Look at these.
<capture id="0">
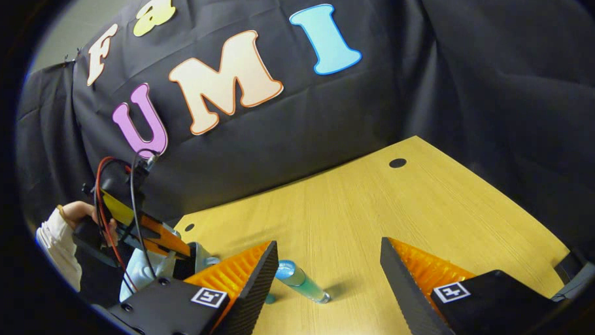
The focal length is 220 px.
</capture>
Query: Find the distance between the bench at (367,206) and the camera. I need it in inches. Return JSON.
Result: {"value_in": 19.6}
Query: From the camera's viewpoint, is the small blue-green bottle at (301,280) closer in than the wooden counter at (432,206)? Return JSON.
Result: {"value": true}
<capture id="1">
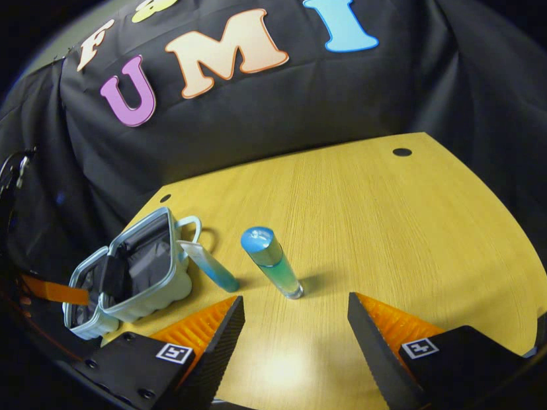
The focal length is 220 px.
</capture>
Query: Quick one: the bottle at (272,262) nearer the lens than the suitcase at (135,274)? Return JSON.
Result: {"value": true}
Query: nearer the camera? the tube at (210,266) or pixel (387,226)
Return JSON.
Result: {"value": "tube at (210,266)"}
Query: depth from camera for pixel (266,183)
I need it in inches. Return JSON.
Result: {"value_in": 23.7}
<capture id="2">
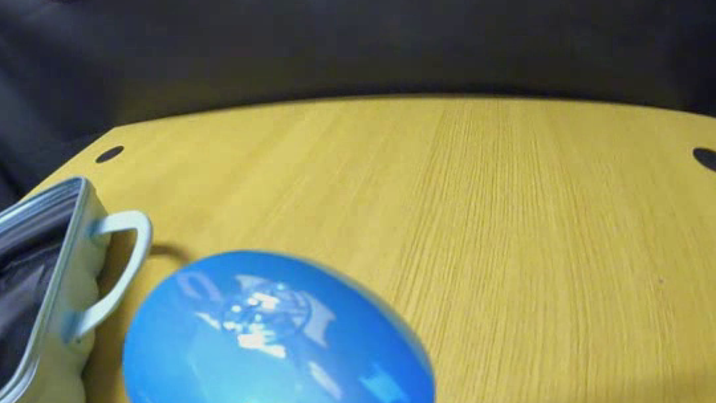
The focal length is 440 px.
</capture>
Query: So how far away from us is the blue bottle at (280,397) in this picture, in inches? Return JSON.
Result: {"value_in": 2.0}
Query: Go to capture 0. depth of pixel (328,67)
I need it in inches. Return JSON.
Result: {"value_in": 24.4}
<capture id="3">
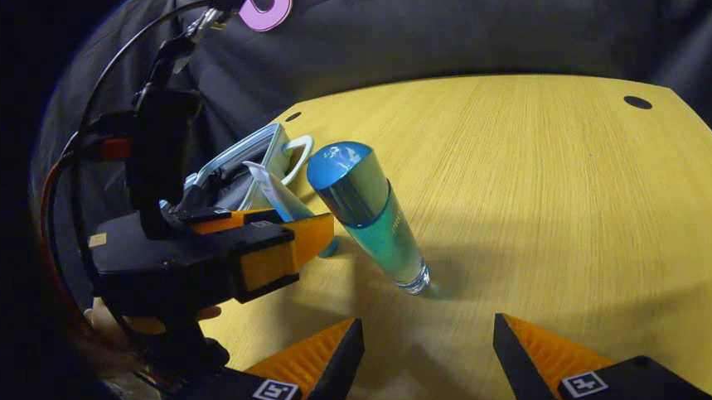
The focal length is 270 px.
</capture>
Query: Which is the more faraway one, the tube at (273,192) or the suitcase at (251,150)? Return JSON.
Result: {"value": "suitcase"}
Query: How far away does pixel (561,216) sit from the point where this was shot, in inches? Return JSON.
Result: {"value_in": 7.7}
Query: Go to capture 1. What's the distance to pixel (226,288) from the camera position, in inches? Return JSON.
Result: {"value_in": 12.6}
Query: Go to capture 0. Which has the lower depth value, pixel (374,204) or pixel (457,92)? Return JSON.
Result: {"value": "pixel (374,204)"}
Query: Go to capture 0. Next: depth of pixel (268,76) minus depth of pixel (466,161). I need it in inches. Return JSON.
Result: {"value_in": -4.8}
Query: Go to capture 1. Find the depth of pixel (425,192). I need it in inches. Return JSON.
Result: {"value_in": 14.2}
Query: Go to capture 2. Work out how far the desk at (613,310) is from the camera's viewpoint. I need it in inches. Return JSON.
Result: {"value_in": 9.3}
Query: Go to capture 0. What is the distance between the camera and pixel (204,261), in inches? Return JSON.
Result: {"value_in": 18.4}
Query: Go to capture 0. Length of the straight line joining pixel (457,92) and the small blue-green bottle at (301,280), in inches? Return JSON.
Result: {"value_in": 35.7}
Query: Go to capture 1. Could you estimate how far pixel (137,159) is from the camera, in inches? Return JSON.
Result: {"value_in": 31.5}
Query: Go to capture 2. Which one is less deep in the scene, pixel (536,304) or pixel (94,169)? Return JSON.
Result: {"value": "pixel (536,304)"}
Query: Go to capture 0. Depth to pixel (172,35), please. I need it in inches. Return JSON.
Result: {"value_in": 22.0}
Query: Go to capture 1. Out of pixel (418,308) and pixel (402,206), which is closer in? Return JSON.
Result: {"value": "pixel (418,308)"}
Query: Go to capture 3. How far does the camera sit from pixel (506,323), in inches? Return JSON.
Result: {"value_in": 4.6}
